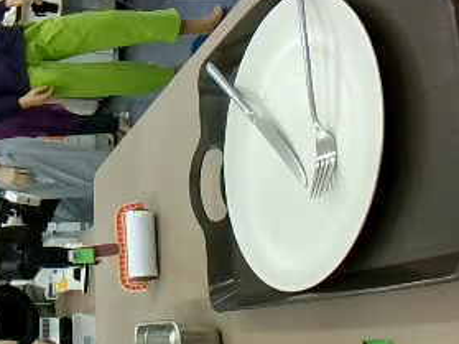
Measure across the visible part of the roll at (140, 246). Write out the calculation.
Actual span: about 10.3 cm
Opposite edges: (139, 209), (142, 278)
Span in the image = sqrt((142 - 139)^2 + (278 - 209)^2) = 69 px
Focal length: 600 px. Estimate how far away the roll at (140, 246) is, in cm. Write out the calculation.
Depth = focal length * actual span / span in the image = 600 * 10.3 / 69 = 89.6 cm
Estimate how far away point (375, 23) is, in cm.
43.4
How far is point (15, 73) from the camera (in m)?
2.422
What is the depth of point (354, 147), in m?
0.438
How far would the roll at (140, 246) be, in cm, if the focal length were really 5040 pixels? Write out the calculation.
Depth = focal length * actual span / span in the image = 5040 * 10.3 / 69 = 752.3 cm
